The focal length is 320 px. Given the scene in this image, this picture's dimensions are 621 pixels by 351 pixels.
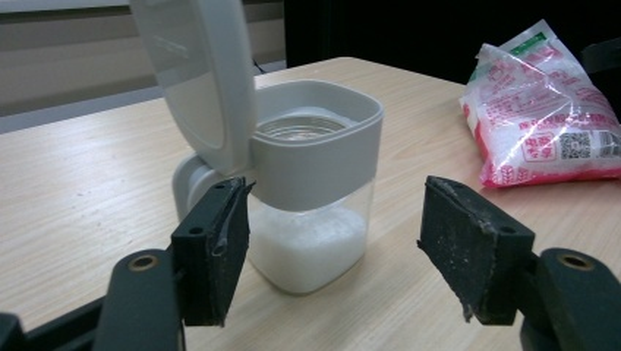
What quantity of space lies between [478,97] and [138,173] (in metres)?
0.358

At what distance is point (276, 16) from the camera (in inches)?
65.60

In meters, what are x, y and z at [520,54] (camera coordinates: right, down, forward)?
(0.238, -0.137, 0.357)

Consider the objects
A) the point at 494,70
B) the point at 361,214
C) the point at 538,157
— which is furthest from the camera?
the point at 494,70

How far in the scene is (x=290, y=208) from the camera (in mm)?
150

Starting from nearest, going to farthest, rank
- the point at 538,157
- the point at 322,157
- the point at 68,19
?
the point at 322,157
the point at 538,157
the point at 68,19

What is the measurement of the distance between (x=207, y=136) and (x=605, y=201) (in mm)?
325

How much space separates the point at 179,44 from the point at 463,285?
4.44 inches

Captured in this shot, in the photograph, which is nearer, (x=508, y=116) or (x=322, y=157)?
(x=322, y=157)

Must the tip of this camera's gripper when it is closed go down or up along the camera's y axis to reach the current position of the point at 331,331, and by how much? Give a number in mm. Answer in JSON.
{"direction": "down", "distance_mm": 77}

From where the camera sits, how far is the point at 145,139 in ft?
1.180

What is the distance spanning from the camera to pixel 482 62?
34.4 centimetres

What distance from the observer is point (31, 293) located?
0.191 meters

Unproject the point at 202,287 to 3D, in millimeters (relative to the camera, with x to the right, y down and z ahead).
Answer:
(-24, 25, 71)

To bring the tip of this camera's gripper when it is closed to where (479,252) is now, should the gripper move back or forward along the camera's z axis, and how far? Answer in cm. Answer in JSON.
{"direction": "back", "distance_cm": 4.0}

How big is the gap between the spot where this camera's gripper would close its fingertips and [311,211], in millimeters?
42

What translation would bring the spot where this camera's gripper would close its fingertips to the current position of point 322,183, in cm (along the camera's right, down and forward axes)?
(-0.4, -0.4, 3.2)

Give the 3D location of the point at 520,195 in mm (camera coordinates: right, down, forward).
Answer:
(181, 17, 273)

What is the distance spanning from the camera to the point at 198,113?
120 millimetres

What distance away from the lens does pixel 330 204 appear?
0.154 m

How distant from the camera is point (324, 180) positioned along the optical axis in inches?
5.73

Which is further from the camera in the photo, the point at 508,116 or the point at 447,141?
the point at 447,141

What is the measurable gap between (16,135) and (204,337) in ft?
1.230

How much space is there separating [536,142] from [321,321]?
22.9 cm

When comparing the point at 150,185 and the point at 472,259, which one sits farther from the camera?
the point at 150,185

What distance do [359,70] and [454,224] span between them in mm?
556

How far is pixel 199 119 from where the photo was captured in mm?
122
